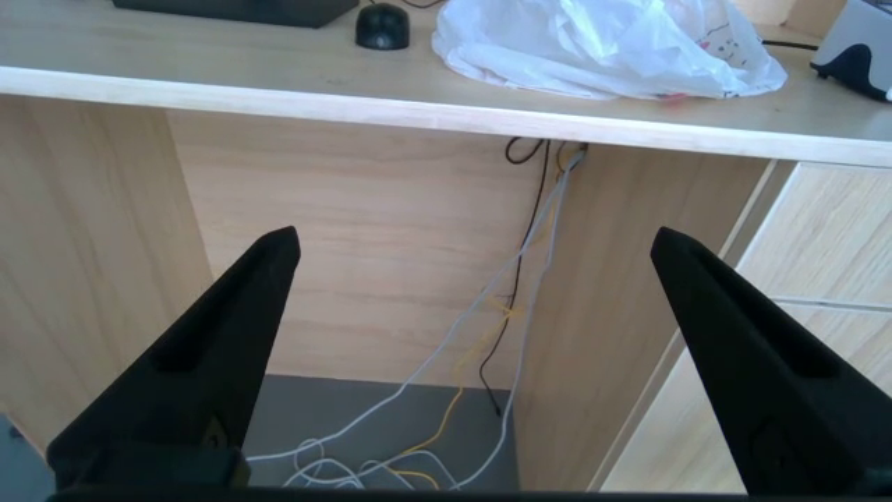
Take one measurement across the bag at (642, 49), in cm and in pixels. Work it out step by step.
Actual size ≈ 27.4 cm
Endpoints: (434, 49), (764, 49)
Size in the image = 764 - 434 = 330 px
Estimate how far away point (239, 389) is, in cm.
9.3
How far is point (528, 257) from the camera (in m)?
0.931
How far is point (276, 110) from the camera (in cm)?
30.8
